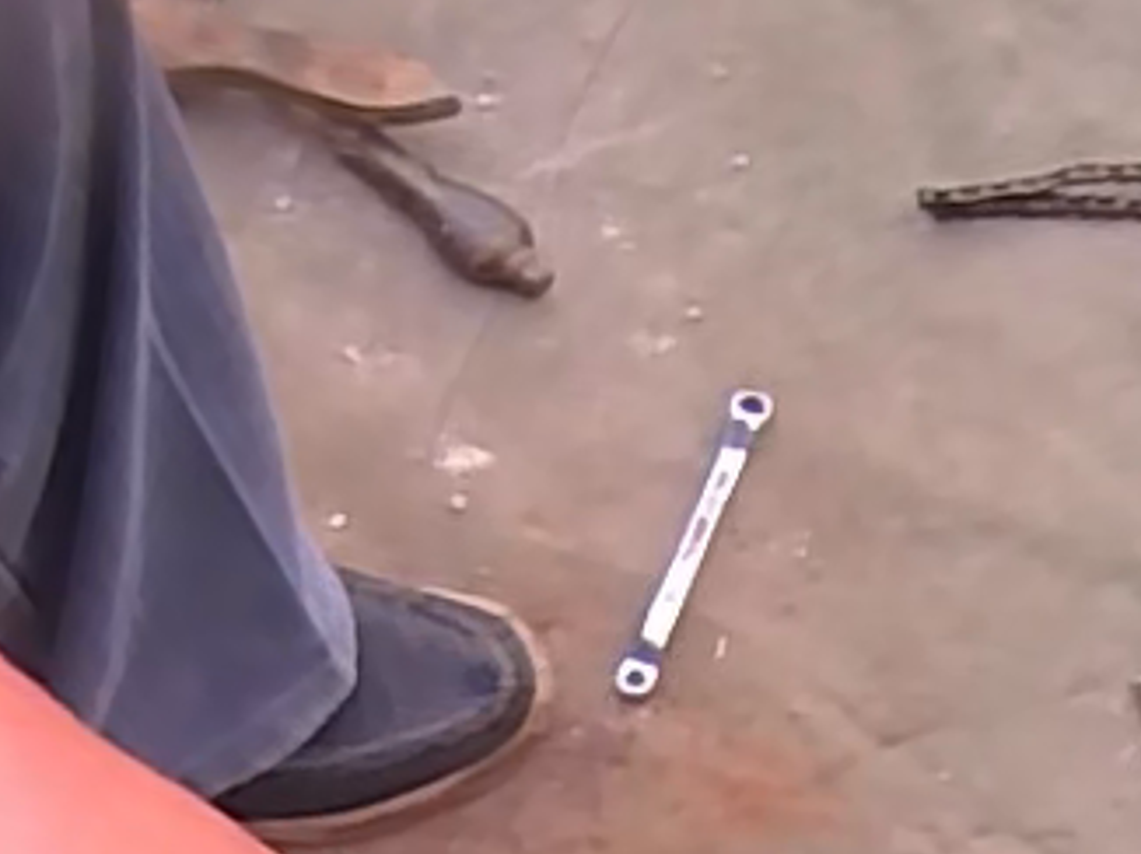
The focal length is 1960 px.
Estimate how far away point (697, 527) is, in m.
0.77
